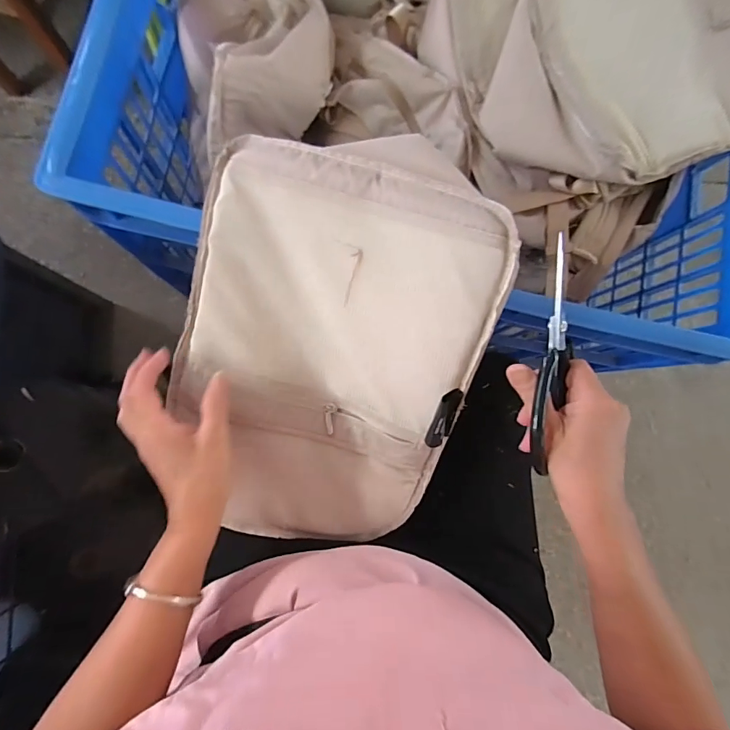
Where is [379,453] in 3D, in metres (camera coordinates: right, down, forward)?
(0.015, 0.091, 0.443)

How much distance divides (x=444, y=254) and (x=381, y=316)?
79mm

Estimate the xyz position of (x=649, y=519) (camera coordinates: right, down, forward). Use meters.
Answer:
(0.705, 0.384, 1.067)

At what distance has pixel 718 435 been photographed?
1.071 meters

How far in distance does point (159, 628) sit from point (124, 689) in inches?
1.59

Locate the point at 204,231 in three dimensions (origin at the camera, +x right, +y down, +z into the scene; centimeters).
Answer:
(-15.3, -12.7, 40.9)

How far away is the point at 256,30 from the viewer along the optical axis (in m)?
0.569

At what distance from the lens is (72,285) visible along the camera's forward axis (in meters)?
0.828

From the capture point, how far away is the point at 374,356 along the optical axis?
1.332 feet

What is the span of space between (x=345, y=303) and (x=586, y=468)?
24.1cm

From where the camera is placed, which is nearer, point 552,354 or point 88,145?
point 552,354

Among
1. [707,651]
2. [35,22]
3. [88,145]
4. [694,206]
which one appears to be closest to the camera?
[88,145]

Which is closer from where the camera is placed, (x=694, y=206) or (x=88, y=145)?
(x=88, y=145)

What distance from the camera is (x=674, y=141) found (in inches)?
20.51

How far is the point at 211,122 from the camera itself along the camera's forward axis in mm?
498

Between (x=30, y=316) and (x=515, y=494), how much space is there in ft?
2.471

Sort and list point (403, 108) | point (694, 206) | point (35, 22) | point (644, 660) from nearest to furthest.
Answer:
1. point (644, 660)
2. point (403, 108)
3. point (694, 206)
4. point (35, 22)

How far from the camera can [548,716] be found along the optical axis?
237mm

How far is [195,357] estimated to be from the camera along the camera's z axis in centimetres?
42.3

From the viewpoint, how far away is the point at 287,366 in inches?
16.71

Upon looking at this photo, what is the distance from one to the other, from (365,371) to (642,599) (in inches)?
11.04

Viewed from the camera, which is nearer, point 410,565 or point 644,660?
point 644,660

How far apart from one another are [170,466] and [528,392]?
29.2 cm
